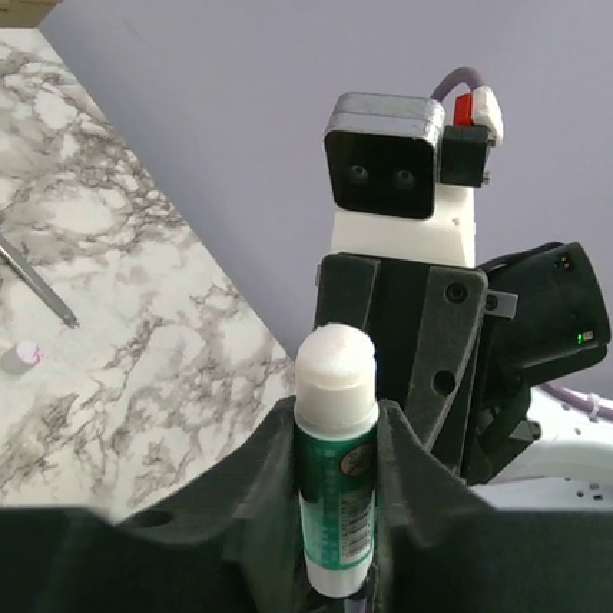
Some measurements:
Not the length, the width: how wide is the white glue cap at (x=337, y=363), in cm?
1.7 cm.
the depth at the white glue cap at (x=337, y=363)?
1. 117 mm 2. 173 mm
1
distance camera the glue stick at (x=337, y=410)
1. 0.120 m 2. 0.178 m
1
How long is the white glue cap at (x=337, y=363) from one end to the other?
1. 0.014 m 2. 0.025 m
2
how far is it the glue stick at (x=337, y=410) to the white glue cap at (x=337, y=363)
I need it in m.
0.011 m.
